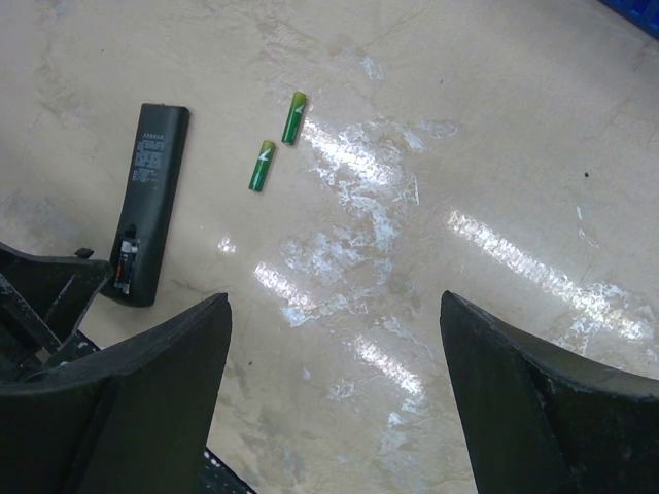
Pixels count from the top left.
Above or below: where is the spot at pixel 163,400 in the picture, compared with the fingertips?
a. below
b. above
a. below
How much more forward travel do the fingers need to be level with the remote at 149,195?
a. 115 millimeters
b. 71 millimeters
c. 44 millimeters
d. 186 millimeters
d. 186 millimeters
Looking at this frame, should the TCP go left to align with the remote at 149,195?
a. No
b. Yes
b. Yes
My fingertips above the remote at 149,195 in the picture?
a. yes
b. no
b. no
